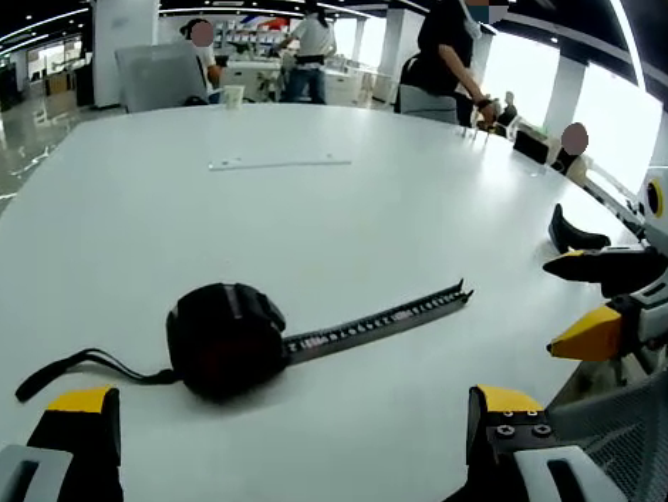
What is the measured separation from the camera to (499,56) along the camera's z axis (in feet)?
13.881

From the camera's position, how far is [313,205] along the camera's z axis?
1.581 feet

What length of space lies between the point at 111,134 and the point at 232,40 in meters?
5.857

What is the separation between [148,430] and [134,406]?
0.084 feet

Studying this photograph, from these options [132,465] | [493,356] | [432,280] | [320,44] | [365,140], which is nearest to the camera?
[132,465]

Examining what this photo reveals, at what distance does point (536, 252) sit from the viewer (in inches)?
20.39

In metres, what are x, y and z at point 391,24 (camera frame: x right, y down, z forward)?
(1.309, -4.603, 4.806)

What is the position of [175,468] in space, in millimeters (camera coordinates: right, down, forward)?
(-113, 164, 157)

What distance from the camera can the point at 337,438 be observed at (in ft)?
0.680

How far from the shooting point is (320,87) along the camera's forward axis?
271.2 cm

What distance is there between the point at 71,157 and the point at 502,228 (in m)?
1.043

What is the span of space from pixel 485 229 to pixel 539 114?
523.1 centimetres

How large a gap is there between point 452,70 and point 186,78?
4.312 ft

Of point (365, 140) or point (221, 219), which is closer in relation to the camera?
point (221, 219)

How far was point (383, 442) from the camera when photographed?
0.209 m

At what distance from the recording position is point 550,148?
137.2cm

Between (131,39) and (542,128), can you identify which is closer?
(131,39)

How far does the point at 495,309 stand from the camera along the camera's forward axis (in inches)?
14.21

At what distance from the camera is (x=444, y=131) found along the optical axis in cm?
126.2

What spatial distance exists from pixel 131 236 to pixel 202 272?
0.439ft

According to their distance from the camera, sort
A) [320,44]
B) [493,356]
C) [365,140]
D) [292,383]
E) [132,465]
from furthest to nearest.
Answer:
[320,44]
[365,140]
[493,356]
[292,383]
[132,465]

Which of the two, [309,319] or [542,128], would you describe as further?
[542,128]

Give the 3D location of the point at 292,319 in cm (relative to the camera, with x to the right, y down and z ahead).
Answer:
(-4.2, 6.9, 29.6)
